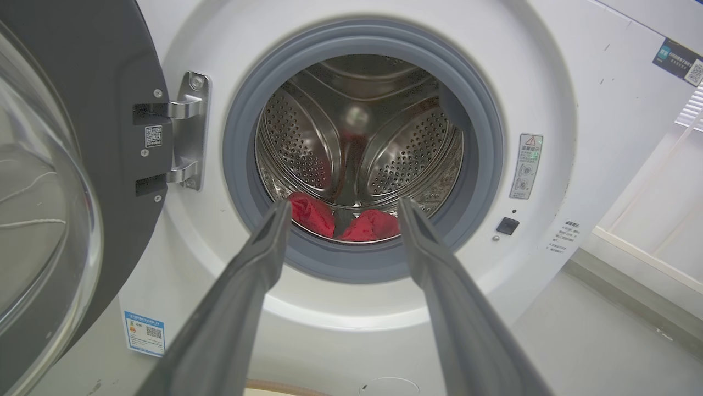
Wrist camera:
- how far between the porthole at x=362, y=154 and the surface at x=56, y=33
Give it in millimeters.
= 620
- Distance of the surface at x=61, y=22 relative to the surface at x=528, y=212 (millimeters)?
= 485
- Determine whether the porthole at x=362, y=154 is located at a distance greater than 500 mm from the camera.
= Yes
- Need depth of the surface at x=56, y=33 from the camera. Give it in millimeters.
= 165
